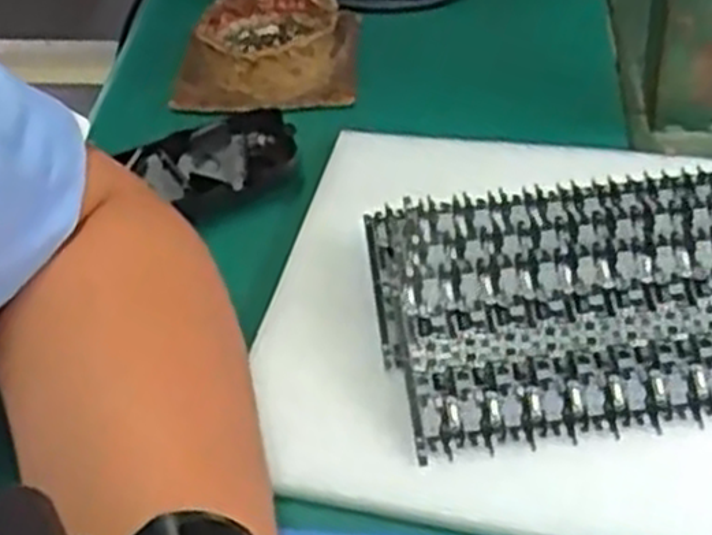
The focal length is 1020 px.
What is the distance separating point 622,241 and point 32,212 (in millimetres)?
238

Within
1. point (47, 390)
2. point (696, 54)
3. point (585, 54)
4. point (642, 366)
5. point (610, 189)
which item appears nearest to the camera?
point (47, 390)

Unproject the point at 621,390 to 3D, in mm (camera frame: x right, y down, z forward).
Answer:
(102, 47, 412)

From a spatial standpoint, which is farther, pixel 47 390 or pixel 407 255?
pixel 407 255

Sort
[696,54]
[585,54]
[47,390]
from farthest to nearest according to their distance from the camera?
[585,54] > [696,54] > [47,390]

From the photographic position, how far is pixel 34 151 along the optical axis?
360mm

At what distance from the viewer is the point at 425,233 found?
1.454ft

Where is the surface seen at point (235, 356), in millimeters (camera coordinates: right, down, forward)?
(-45, 33, 379)

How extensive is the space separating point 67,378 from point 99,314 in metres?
0.027

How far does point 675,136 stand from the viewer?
1.754 feet

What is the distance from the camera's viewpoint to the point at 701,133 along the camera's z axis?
537mm

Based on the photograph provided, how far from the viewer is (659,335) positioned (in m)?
0.418

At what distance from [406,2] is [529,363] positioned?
326 millimetres

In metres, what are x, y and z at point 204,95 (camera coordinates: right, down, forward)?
(-0.090, -0.102, 0.594)

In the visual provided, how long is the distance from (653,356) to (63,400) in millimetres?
228

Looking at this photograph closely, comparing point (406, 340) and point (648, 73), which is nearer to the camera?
point (406, 340)

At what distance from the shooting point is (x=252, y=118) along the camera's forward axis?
1.799ft

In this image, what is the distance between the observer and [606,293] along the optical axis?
1.391ft

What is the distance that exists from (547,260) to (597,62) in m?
0.227

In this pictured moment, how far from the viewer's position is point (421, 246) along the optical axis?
43.7 cm

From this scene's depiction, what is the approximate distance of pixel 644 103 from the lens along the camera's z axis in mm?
564

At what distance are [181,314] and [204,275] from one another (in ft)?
0.061

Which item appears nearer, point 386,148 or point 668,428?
point 668,428
